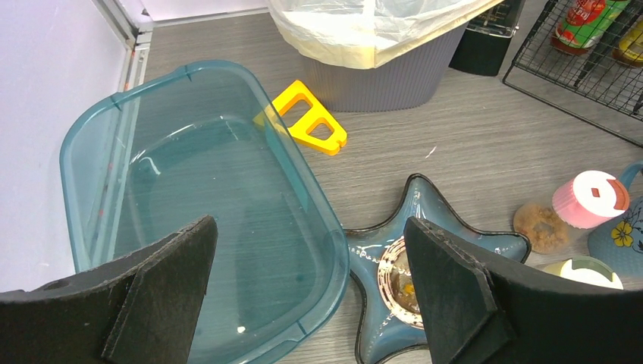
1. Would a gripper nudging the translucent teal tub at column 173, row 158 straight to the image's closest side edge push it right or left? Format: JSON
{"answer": "left"}
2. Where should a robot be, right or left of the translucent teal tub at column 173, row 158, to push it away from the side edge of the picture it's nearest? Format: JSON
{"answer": "left"}
